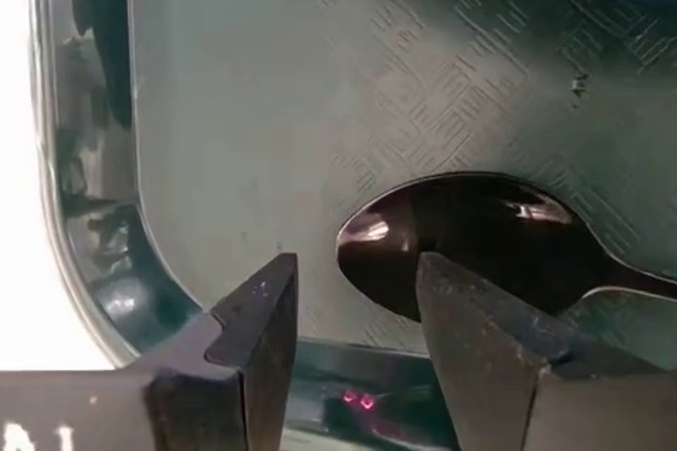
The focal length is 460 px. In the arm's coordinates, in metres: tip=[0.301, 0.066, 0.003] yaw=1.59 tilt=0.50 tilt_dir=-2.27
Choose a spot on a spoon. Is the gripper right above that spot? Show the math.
Spoon: at (479, 217)
Where the gripper would land: (382, 267)
Error right in the picture ≈ 0.025 m
Error up in the picture ≈ 0.015 m
Picture right, in the arm's axes = (cos(yaw), sin(yaw)) = (cos(1.59), sin(1.59)) = (-0.019, 1.000)
Picture up, in the arm's axes = (-sin(yaw), cos(yaw)) = (-1.000, -0.019)
Move = error right × picture right + error up × picture up = 0.025 × (-0.019, 1.000) + 0.015 × (-1.000, -0.019) = (-0.015, 0.025) m
Goal = tip + move = (0.301, 0.066) + (-0.015, 0.025) = (0.286, 0.091) m
Length of the move = √((-0.015)² + 0.025²) = 0.029 m
Lined up (within 0.02 m)? 0.029 ≥ 0.02, so no
